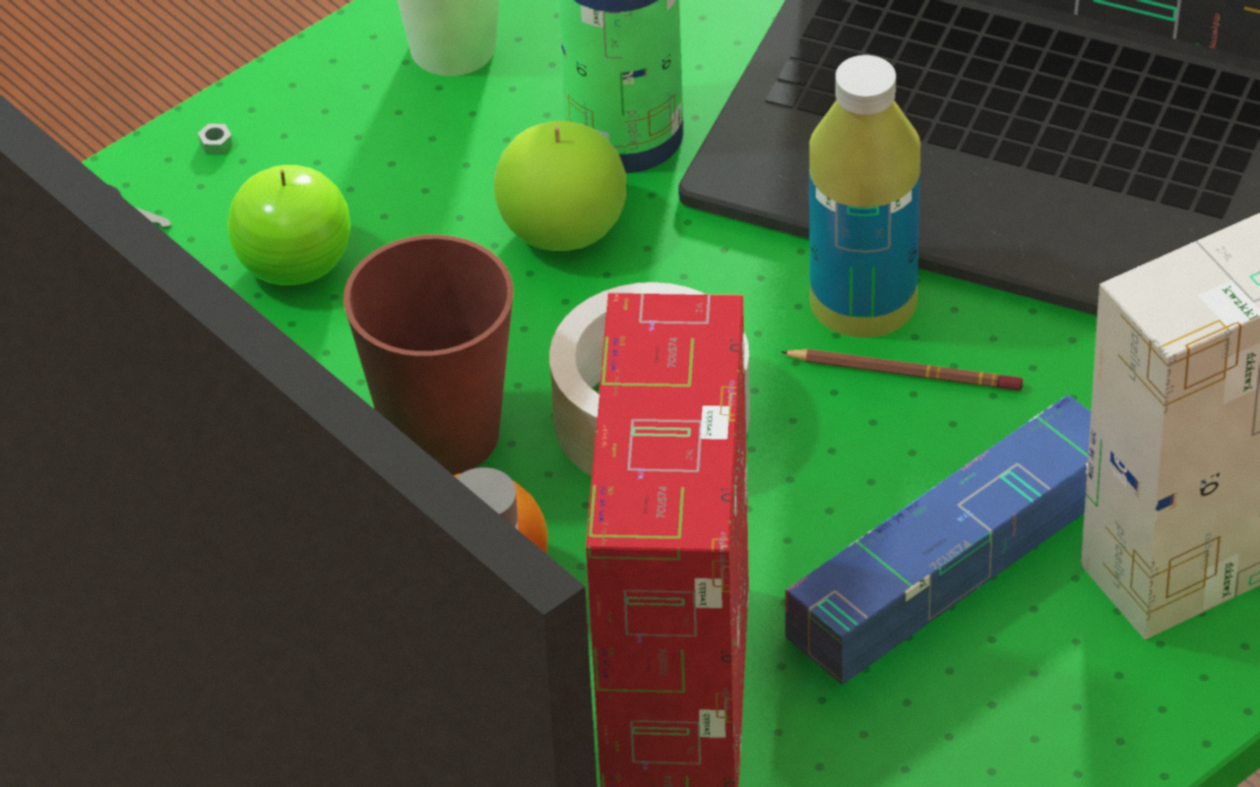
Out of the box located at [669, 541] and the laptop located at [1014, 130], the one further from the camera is the laptop.
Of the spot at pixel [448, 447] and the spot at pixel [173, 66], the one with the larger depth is the spot at pixel [173, 66].
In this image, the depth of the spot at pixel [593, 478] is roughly 196 centimetres.
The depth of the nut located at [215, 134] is 243 centimetres.
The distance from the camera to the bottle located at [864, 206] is 224 centimetres.
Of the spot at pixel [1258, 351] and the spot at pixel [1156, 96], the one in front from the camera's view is the spot at pixel [1258, 351].
